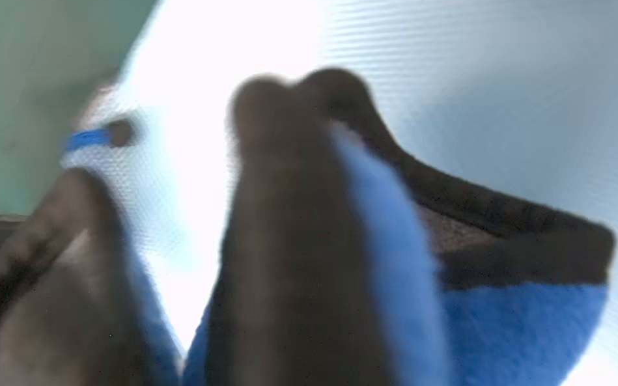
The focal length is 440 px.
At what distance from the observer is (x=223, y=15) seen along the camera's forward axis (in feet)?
0.585

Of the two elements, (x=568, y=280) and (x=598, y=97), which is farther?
(x=598, y=97)

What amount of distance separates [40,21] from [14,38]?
30mm

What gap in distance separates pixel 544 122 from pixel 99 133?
0.608 ft

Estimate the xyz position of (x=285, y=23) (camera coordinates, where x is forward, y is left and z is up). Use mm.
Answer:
(168, 10, 55)

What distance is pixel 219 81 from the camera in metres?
0.184

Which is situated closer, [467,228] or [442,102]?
[467,228]

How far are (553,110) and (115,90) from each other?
0.175 metres

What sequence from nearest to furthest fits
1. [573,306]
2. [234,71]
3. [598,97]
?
1. [573,306]
2. [598,97]
3. [234,71]

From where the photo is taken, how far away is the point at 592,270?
0.103m

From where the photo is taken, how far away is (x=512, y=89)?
0.473 feet

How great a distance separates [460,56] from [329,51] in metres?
0.039

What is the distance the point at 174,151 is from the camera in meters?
0.200

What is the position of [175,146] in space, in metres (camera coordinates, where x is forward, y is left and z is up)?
(0.199, 0.062, 0.021)

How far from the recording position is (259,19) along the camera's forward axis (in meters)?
0.172

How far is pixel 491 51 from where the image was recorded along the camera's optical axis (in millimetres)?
145

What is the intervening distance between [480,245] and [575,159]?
0.178ft

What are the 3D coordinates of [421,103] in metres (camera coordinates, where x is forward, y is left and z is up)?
(0.154, -0.032, 0.024)

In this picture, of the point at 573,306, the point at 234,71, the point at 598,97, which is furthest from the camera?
the point at 234,71

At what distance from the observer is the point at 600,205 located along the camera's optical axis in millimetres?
140

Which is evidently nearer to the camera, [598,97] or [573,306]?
[573,306]

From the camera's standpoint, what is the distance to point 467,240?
0.338 feet

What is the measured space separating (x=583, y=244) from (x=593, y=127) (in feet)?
0.147
